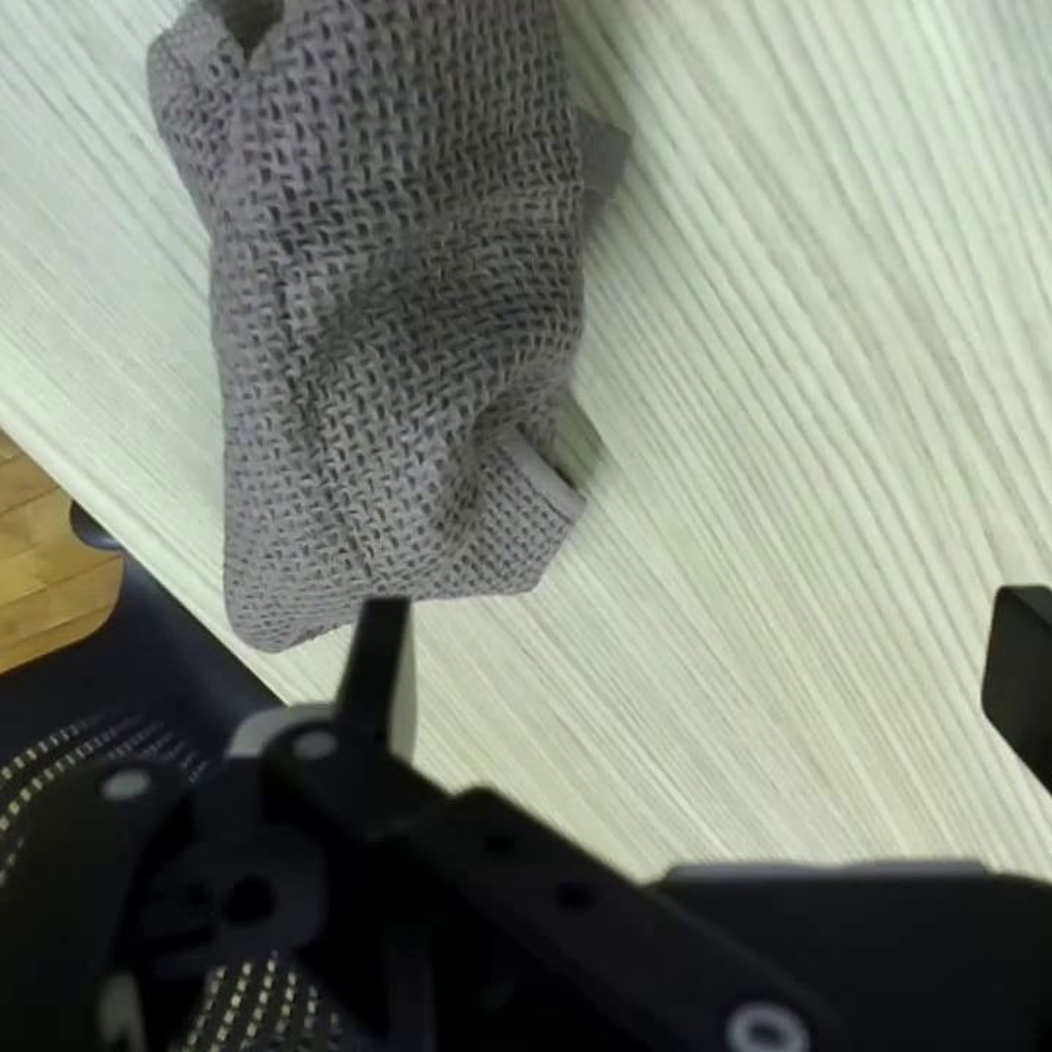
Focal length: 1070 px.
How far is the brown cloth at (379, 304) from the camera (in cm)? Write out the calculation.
Actual size ~ 8.8 cm
Endpoints: (211, 330), (583, 274)
Apparent size = sqrt((583 - 211)**2 + (330 - 274)**2) = 376 px
Distance = focal length * actual size / apparent size = 1070 * 8.8 / 376 = 25.0 cm
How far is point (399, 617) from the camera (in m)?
0.14
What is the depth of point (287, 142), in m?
0.21
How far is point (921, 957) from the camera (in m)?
0.08
